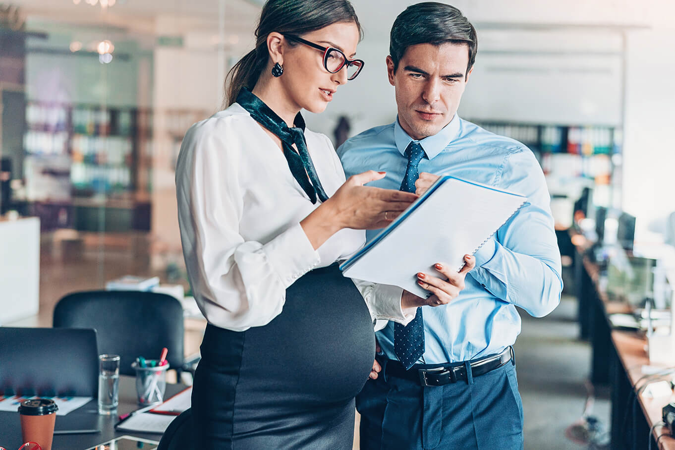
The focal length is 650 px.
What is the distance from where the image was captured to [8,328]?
217 centimetres

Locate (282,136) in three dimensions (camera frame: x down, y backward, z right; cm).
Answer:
(-18, -132, -11)

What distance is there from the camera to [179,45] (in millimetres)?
6570

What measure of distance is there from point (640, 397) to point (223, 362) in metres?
1.83

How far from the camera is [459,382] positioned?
1.62 metres

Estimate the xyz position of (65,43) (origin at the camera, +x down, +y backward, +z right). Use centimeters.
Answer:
(-142, -512, -213)

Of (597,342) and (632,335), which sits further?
(597,342)

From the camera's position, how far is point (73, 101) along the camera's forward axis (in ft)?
17.1

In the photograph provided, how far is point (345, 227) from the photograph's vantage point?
3.83 ft

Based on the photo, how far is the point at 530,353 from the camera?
20.2 ft

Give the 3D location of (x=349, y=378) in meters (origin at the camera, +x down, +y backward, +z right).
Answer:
(0.31, -1.31, 0.02)

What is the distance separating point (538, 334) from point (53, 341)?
5675 mm

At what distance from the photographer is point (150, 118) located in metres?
6.30

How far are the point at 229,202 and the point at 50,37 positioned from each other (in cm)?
448

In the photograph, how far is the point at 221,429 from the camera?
121 cm

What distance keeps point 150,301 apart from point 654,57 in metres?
6.86

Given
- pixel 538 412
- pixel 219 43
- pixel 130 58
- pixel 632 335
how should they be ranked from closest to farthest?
pixel 632 335 < pixel 538 412 < pixel 130 58 < pixel 219 43

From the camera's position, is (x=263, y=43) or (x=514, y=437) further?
(x=514, y=437)

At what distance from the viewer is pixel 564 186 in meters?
8.88

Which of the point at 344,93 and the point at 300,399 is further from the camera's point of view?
the point at 344,93

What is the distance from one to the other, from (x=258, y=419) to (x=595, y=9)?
770cm

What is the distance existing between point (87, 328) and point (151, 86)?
15.0 ft

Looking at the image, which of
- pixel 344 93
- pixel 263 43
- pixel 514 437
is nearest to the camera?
pixel 263 43
